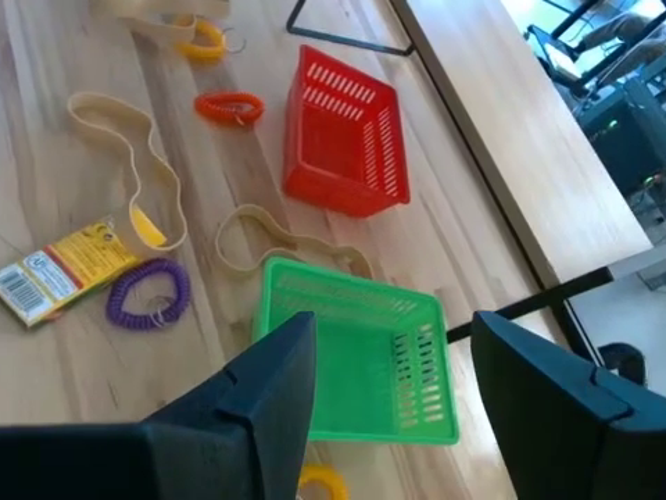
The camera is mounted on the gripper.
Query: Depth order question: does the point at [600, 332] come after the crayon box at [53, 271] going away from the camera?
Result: yes
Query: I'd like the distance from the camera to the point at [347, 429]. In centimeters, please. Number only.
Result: 33.4
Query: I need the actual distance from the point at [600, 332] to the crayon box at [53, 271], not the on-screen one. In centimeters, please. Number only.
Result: 249.1
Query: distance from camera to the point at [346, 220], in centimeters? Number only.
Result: 43.7
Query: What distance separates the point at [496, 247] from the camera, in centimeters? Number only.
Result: 54.6
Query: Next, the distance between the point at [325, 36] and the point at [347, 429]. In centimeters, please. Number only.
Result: 46.2
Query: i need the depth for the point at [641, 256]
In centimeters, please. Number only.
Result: 31.4
